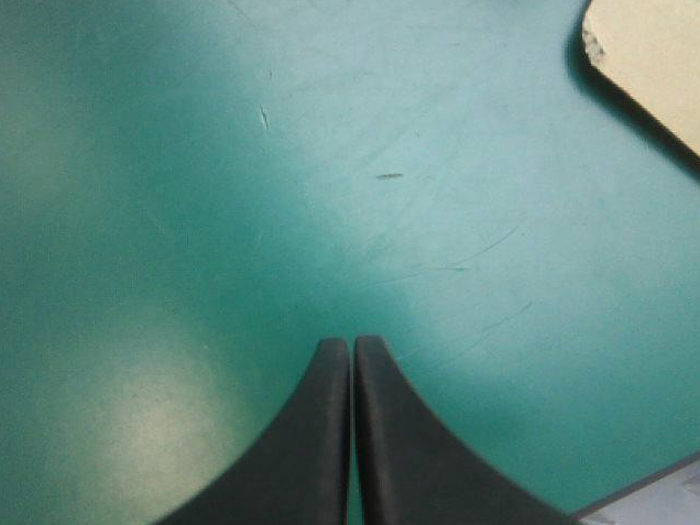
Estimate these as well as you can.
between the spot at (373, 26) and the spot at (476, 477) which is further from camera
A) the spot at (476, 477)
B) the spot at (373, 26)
B
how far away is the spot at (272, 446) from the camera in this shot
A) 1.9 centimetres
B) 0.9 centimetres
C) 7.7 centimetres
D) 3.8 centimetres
C
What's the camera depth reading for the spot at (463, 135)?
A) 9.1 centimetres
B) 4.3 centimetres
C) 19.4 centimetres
C
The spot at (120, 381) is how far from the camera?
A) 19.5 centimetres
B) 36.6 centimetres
A
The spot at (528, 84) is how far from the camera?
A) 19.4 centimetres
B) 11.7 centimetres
A
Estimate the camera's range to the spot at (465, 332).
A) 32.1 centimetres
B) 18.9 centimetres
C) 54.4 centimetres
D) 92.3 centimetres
B
